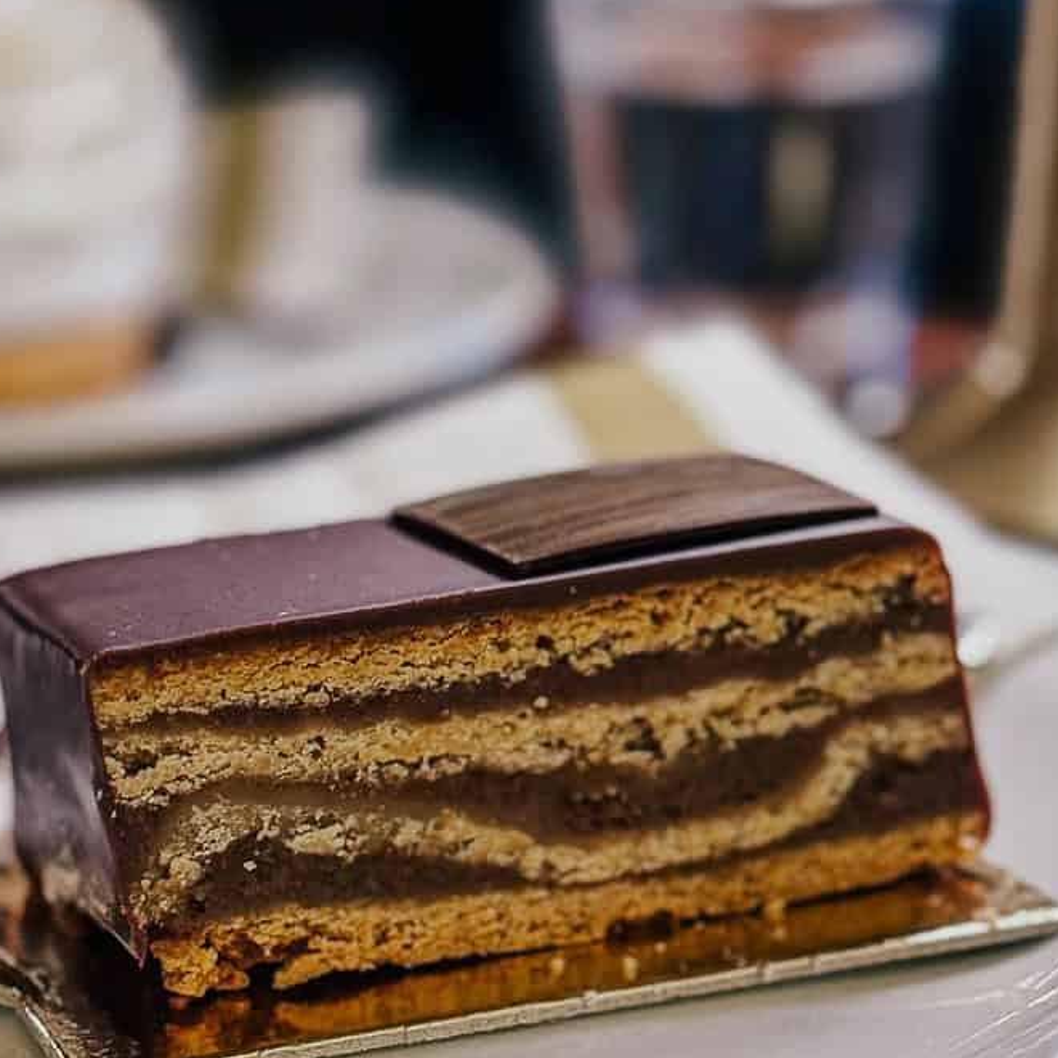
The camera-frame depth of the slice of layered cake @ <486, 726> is 19.2 inches.
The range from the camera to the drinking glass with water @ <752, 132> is 28.4 inches.
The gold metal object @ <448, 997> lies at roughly 18.5 inches from the camera.
